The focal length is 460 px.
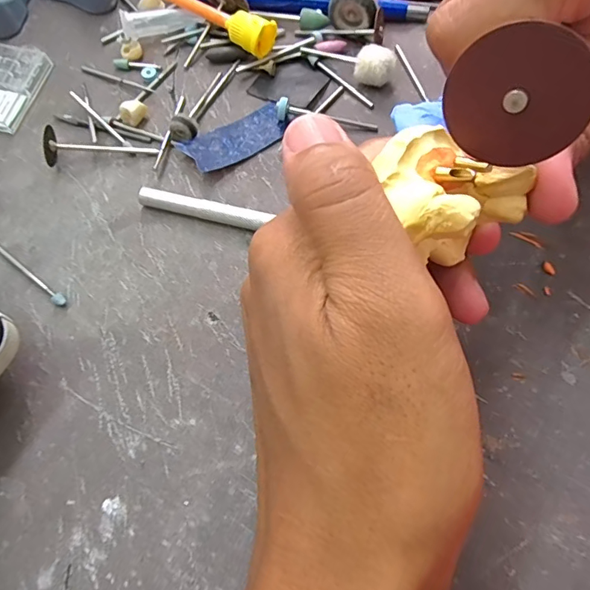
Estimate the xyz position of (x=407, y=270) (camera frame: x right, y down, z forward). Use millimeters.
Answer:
(24, -5, 96)

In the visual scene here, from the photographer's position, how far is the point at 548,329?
0.585ft

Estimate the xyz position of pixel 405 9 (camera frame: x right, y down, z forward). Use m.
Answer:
(0.056, -0.146, 0.228)

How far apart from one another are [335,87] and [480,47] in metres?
0.128

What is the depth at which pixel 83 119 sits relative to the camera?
21.0 cm

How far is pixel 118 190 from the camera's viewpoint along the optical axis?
201 millimetres

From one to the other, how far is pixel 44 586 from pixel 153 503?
1.54 inches

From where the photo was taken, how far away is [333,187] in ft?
0.322

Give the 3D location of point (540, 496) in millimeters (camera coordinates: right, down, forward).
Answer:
(83, 68, 159)

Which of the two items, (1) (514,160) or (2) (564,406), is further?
(2) (564,406)

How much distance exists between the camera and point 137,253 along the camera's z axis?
7.51 inches

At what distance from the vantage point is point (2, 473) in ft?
0.535

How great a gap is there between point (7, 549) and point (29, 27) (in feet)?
0.779

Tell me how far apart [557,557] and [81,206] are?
22.0 cm

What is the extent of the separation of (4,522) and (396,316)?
0.494 feet

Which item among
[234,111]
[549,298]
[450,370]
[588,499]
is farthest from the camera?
[234,111]

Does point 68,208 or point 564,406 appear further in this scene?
point 68,208

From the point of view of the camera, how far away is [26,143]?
0.210 metres

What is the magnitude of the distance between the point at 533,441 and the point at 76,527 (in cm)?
15.8

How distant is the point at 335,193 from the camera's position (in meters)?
0.098

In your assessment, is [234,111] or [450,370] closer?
[450,370]

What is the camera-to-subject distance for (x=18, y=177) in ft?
0.667

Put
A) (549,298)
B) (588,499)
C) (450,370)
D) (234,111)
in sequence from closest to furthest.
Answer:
1. (450,370)
2. (588,499)
3. (549,298)
4. (234,111)
